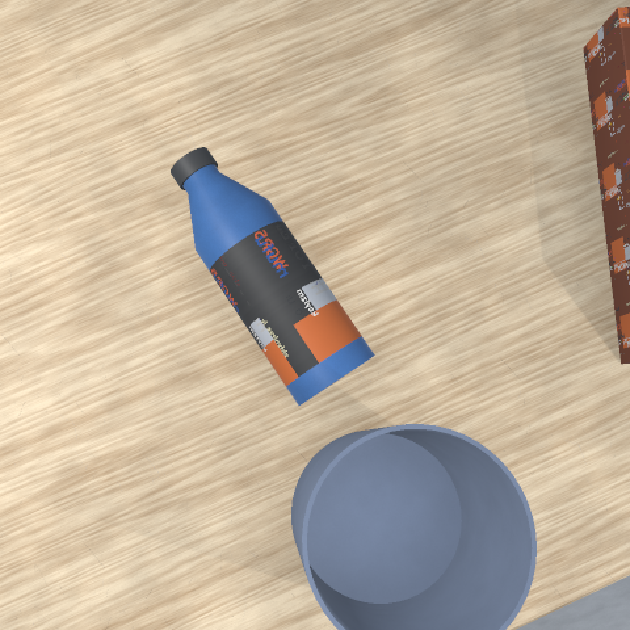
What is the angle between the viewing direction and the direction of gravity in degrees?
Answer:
10
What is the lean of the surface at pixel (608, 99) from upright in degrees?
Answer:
0
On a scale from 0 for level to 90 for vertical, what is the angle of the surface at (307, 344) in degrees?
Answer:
12
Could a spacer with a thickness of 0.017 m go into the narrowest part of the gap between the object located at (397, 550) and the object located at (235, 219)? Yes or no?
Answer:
Yes
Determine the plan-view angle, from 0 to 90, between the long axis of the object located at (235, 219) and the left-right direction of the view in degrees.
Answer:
56
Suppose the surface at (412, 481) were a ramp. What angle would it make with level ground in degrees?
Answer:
0
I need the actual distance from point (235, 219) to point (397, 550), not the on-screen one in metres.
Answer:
0.240
